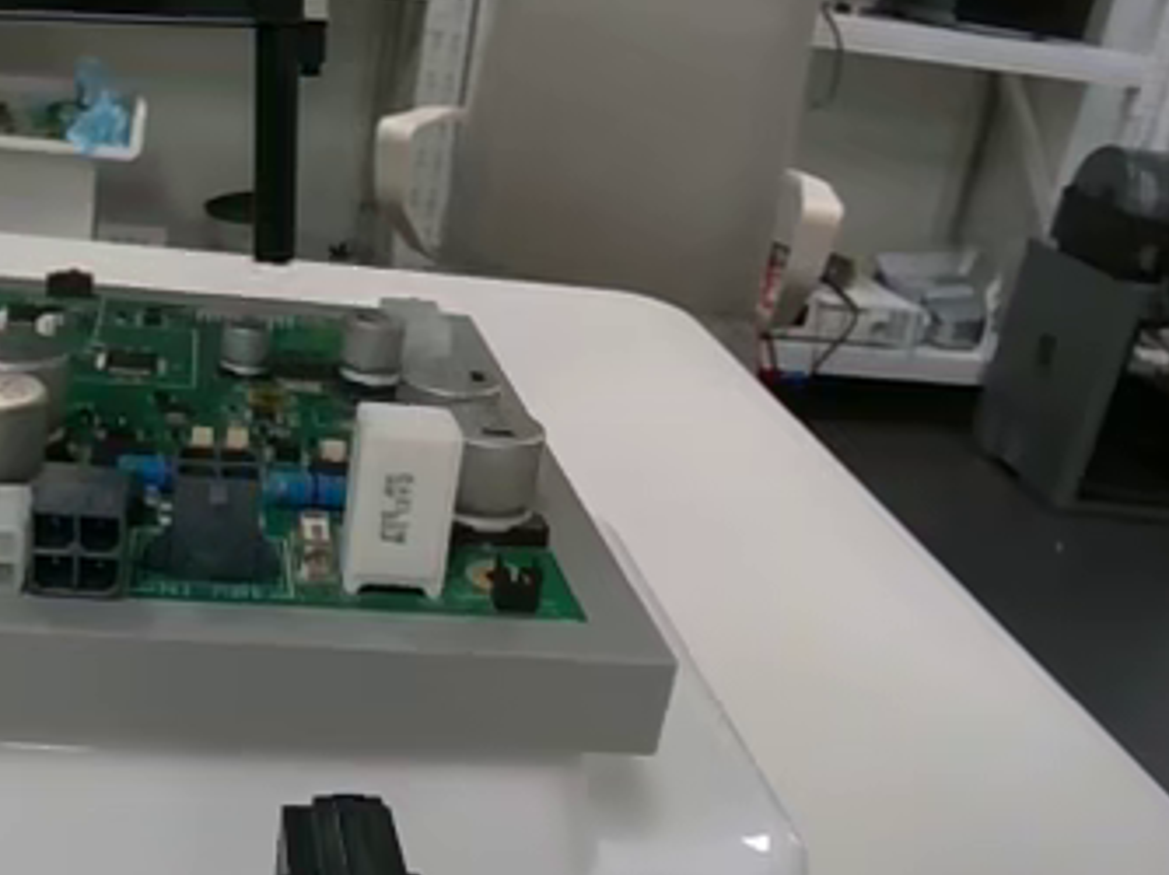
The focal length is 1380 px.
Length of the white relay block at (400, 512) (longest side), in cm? 2.4
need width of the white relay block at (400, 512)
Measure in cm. 1.4
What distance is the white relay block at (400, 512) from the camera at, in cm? 18.4
